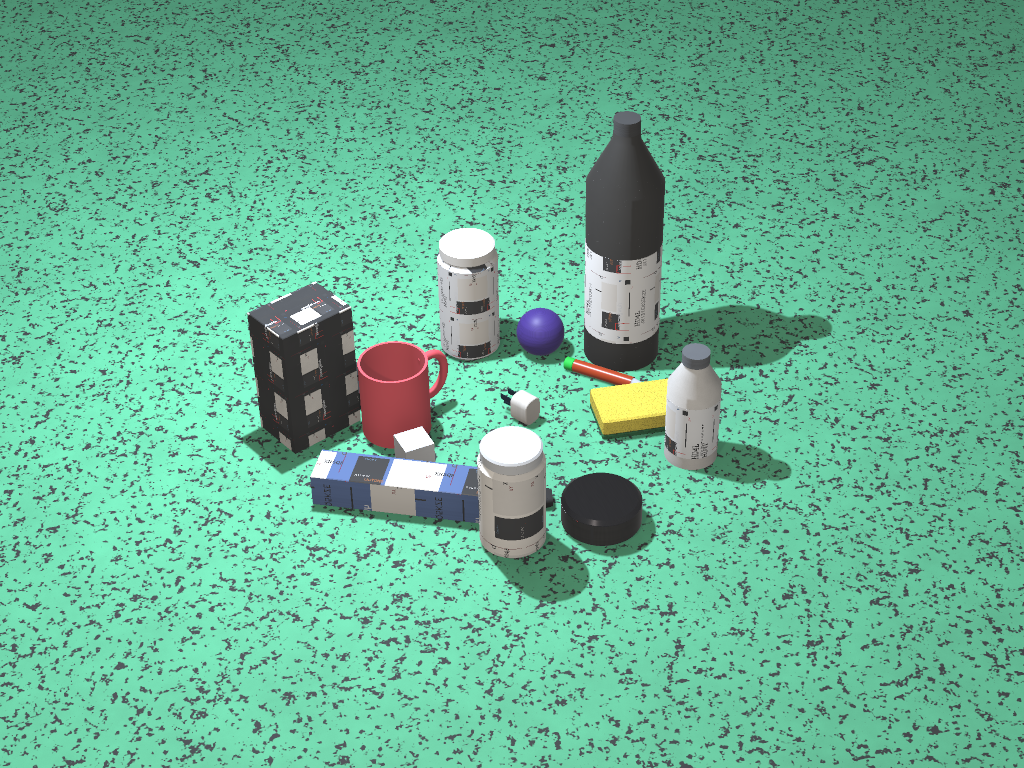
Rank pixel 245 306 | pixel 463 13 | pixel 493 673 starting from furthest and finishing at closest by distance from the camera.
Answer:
1. pixel 463 13
2. pixel 245 306
3. pixel 493 673

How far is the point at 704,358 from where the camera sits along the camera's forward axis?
6.180ft

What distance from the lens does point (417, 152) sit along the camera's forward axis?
251.5 cm

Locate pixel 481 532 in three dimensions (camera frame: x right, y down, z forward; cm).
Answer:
(-3.1, 15.3, 184.5)

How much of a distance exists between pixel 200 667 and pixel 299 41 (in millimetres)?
1340

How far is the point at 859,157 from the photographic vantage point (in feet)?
8.16

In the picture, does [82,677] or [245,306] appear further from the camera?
[245,306]

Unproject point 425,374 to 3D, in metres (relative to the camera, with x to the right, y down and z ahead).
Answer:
(-0.095, -0.010, 1.960)

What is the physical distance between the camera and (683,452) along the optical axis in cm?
194.2

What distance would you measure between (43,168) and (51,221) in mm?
145

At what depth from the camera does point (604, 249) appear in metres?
2.00

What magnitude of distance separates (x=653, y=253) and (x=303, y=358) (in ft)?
1.35

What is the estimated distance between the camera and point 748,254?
90.35 inches

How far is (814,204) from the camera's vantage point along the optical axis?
7.841 feet

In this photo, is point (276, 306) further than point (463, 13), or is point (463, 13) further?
point (463, 13)

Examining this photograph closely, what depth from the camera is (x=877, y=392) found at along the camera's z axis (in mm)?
2060

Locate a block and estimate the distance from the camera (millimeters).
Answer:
(414, 445), 1941 millimeters

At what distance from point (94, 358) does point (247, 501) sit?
339 mm

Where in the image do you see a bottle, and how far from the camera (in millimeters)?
(623,251), 1998 millimeters
